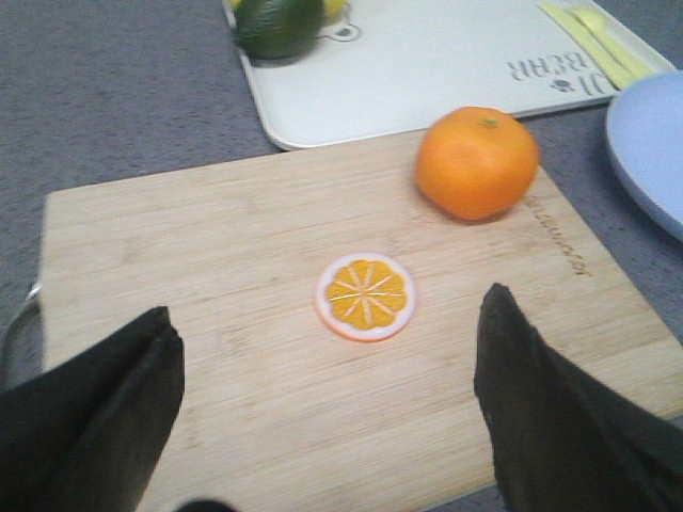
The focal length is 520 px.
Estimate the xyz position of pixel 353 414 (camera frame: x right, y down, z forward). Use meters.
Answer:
(0.005, 0.088, 0.255)

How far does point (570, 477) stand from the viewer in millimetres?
81

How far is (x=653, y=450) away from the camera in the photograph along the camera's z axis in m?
0.067

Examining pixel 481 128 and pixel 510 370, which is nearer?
pixel 510 370

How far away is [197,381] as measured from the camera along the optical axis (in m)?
0.259

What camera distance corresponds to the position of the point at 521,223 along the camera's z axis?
1.115 feet

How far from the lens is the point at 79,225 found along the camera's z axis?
31.7 centimetres

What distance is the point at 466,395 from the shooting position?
0.265 metres

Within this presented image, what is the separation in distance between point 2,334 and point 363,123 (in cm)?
27.9

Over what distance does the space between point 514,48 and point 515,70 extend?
39 millimetres

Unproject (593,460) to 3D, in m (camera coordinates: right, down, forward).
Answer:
(0.036, 0.033, 0.076)

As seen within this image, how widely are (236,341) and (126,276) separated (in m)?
0.076

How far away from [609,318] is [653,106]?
230 millimetres

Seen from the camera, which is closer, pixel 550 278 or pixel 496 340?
pixel 496 340

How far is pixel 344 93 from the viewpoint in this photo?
0.442 meters

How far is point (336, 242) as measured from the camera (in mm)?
322

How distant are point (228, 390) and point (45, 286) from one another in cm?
12.1

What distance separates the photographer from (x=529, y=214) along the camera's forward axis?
0.345 metres

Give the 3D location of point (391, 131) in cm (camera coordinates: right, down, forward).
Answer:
(3.7, -7.6, 39.4)

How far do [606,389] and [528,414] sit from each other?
0.016m

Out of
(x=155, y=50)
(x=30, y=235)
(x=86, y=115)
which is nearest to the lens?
(x=30, y=235)

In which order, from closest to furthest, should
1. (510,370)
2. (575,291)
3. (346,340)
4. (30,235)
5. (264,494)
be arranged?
(510,370)
(264,494)
(346,340)
(575,291)
(30,235)

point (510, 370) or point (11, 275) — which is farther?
point (11, 275)
